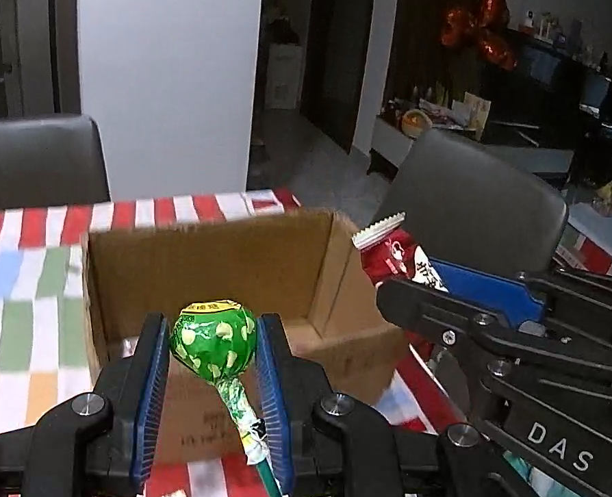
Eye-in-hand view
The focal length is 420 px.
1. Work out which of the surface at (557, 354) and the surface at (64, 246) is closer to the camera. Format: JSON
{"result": "surface at (557, 354)"}
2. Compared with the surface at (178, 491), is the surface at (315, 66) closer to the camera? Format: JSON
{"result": false}
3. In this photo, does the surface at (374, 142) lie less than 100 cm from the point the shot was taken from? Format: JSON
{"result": false}
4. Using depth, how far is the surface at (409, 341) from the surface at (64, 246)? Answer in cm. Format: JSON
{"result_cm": 46.1}
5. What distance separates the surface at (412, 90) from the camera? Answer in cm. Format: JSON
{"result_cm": 249.8}
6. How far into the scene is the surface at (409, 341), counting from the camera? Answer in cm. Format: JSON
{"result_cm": 30.7}
